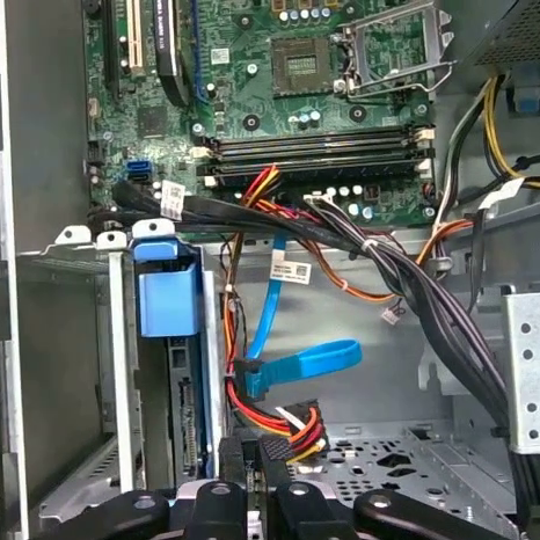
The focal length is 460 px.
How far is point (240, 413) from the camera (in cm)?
24.7
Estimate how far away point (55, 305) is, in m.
0.265
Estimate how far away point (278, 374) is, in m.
0.230
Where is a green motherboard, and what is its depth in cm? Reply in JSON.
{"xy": [264, 63], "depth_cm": 32.9}
